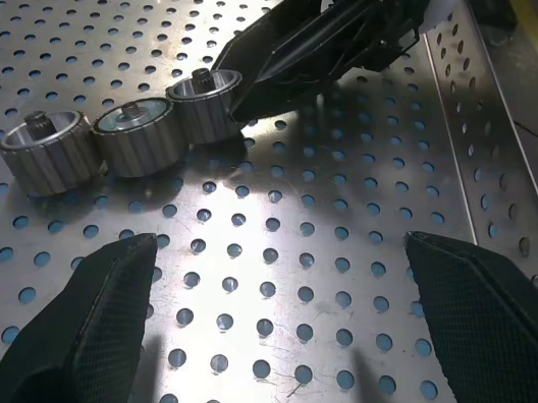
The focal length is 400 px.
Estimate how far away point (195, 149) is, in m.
0.195
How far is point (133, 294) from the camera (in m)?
0.083
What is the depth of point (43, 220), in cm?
16.7
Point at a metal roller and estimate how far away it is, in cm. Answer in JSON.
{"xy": [51, 155], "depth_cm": 15.2}
